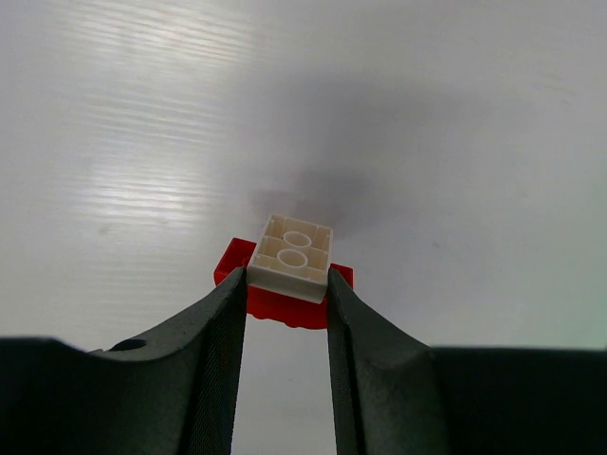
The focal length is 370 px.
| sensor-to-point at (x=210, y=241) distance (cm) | 22 |
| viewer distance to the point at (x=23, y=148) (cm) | 19 |
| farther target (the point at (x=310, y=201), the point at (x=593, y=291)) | point at (x=593, y=291) |
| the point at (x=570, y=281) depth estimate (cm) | 26 |
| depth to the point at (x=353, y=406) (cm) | 7 |
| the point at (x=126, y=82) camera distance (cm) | 18 |
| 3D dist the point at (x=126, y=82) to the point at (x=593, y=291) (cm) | 34 |
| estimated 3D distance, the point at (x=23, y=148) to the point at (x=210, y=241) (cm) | 11 |
